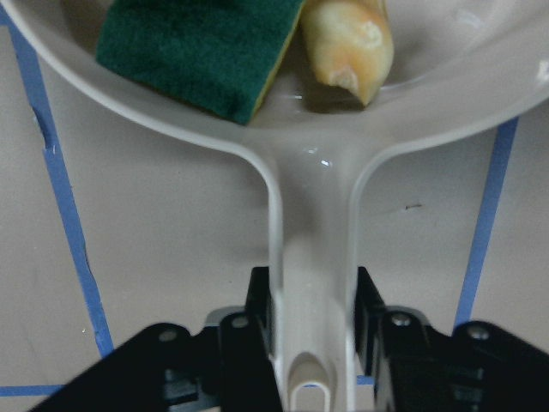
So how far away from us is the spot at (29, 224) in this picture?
21.9 centimeters
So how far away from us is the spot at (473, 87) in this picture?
14.4 centimeters
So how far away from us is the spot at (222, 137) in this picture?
13.7 centimeters
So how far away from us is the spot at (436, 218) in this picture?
22.5 centimeters
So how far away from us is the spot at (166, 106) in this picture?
14.3 centimeters
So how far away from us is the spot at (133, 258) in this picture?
22.8 centimeters
